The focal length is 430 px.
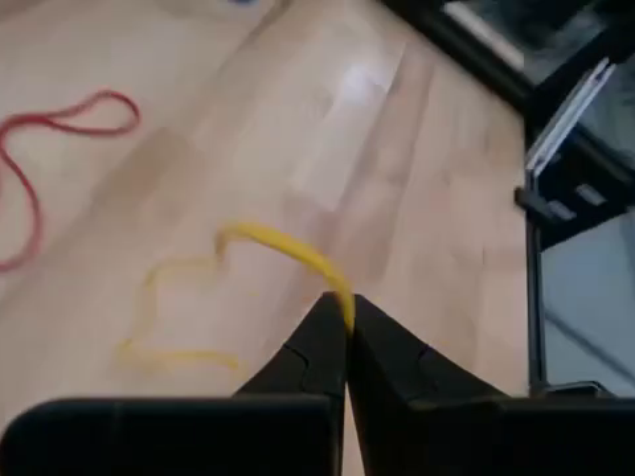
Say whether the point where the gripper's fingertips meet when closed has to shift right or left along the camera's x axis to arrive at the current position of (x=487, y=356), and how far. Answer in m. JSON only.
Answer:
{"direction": "right", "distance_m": 0.122}

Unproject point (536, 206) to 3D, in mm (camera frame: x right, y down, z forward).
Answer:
(236, -33, 466)

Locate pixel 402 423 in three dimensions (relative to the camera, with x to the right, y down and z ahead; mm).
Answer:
(12, 26, 60)

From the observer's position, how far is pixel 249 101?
33.2cm

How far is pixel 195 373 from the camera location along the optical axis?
0.215 metres

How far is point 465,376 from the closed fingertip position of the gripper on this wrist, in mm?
47

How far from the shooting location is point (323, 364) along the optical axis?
0.069 metres

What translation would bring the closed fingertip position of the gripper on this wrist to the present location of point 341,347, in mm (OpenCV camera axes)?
(-3, -1, -33)

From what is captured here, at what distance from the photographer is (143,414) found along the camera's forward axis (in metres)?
0.034

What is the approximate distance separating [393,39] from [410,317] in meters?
0.351

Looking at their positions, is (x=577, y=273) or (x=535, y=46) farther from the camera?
(x=535, y=46)

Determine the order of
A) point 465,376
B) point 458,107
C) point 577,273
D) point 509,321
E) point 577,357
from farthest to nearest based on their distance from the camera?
1. point 577,273
2. point 577,357
3. point 458,107
4. point 509,321
5. point 465,376

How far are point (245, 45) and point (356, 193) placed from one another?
160mm

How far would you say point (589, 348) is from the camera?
1.950m

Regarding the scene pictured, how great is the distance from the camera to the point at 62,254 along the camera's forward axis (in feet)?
0.689

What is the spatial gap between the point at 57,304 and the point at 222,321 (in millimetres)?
81

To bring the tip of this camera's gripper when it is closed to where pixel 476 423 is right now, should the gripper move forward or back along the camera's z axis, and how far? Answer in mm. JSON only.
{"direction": "back", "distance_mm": 70}

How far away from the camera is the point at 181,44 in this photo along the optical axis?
32.5 centimetres

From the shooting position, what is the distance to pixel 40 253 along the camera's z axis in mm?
205

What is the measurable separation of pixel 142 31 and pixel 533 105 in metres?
0.493

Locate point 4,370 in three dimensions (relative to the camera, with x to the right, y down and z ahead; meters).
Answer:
(-0.133, 0.057, 0.176)

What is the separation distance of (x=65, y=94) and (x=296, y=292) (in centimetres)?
18.5

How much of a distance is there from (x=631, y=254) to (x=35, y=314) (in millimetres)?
3177

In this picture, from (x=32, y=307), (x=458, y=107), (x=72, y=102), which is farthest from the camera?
(x=458, y=107)

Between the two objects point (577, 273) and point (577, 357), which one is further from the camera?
point (577, 273)

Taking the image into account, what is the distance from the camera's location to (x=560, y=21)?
10.051 feet

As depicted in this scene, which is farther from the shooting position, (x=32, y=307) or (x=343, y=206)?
(x=343, y=206)
